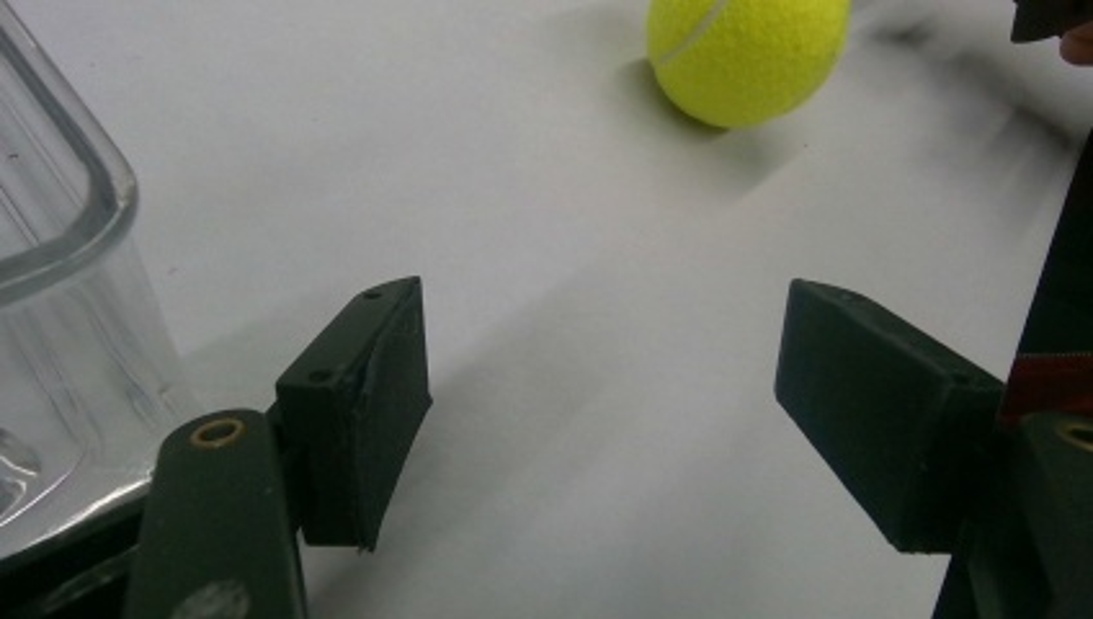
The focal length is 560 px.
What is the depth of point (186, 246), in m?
0.128
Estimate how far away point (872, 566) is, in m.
0.149
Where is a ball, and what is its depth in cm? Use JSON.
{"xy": [751, 52], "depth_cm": 17.2}
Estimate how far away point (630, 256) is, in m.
0.172
